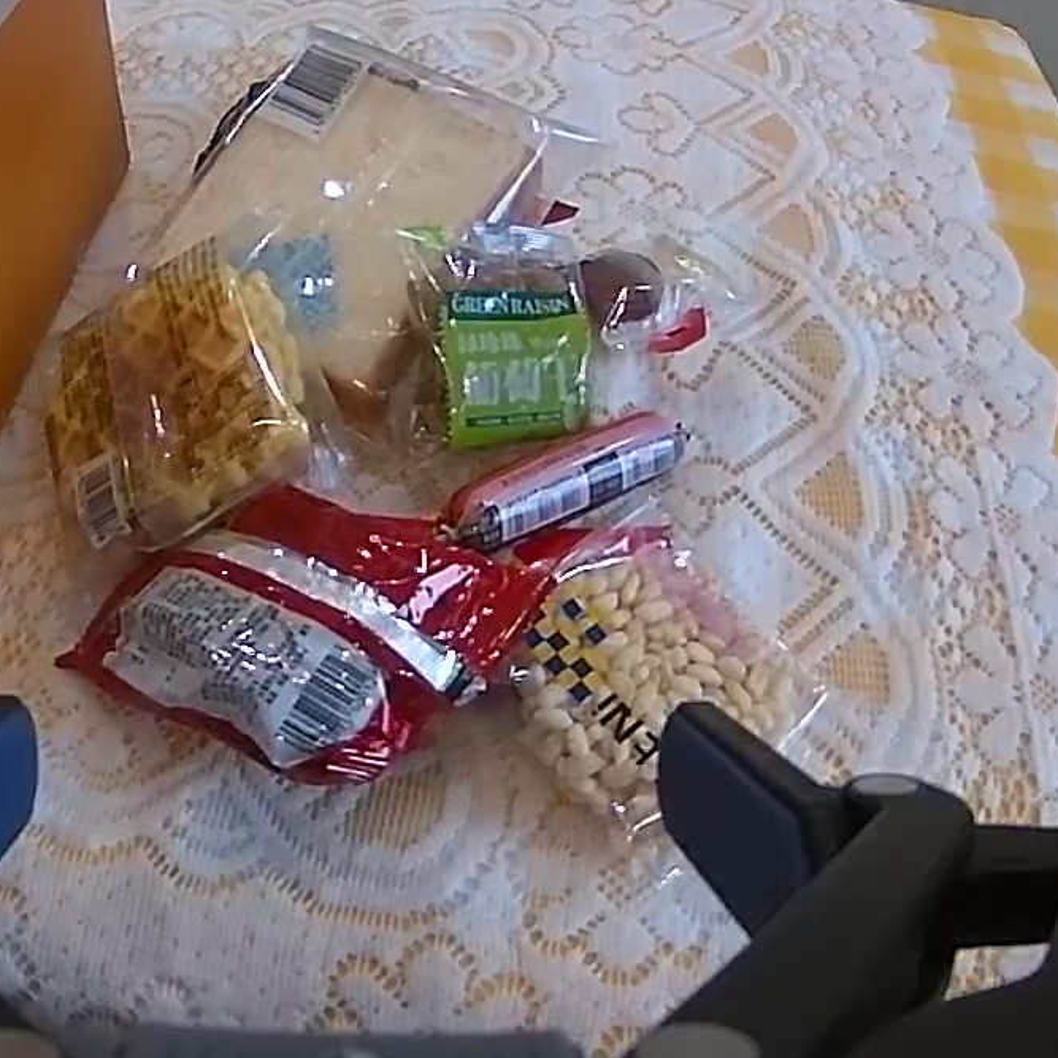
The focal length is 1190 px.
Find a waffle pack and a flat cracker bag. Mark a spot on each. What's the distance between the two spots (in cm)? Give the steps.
Waffle pack: at (181, 397), depth: about 35.6 cm
Flat cracker bag: at (356, 159), depth: about 42.0 cm
Offset across the image: about 10.2 cm
Depth offset = 42.0 - 35.6 = 6.4 cm
Straight-line distance = sqrt(offset across the image^2 + depth offset^2) = sqrt(10.2^2 + 6.4^2) = 12.0 cm
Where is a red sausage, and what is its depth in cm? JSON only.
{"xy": [578, 476], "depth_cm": 35.8}
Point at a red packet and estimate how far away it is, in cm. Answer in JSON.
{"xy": [276, 635], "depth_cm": 30.6}
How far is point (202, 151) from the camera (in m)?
0.503
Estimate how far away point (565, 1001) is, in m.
0.278
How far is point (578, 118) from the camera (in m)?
0.523
